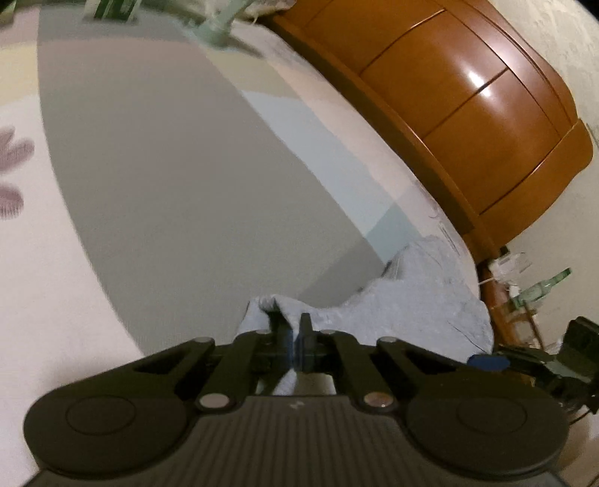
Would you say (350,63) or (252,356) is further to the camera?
(350,63)

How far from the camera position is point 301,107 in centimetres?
39.6

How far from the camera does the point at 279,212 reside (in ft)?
0.700

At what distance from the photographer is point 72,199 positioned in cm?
11.0

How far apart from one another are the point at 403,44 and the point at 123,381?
871 mm

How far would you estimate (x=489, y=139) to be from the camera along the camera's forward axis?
1.806 ft

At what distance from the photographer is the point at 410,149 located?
656 millimetres

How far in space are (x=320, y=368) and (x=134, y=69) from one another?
29.4 cm

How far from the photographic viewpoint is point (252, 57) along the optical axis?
415mm

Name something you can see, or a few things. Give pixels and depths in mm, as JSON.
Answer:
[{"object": "grey trousers", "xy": [404, 304], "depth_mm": 225}, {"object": "wooden headboard", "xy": [468, 105], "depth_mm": 550}]

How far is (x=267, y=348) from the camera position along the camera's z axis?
98 mm

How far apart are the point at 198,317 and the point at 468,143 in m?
0.745

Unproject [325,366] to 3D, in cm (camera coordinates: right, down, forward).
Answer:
(1.1, 4.2, 9.7)

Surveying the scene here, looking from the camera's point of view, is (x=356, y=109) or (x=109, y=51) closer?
(x=109, y=51)

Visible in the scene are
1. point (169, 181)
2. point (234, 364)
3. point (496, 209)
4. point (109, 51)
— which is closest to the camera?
point (234, 364)

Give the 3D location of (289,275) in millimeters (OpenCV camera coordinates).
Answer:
(-5, 15, 182)

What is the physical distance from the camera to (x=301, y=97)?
428 mm

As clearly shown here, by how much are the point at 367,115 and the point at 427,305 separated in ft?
1.991
